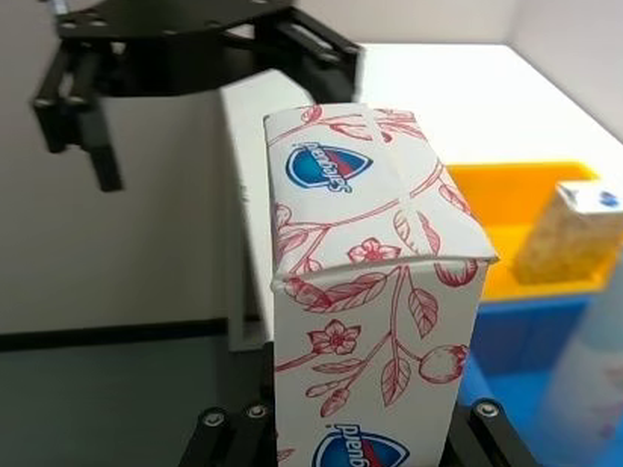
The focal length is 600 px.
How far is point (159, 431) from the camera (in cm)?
114.9
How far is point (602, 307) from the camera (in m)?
0.297
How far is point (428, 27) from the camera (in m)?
0.955
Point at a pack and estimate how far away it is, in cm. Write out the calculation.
Location: (365, 286)
Opposite edges: (274, 298), (482, 291)
Size in the image = √((482 - 274)² + (298 - 291)²) = 208 px
Actual size ≈ 3.5 cm
Distance from the camera = focal length × actual size / size in the image = 600 × 3.5 / 208 = 10.1 cm
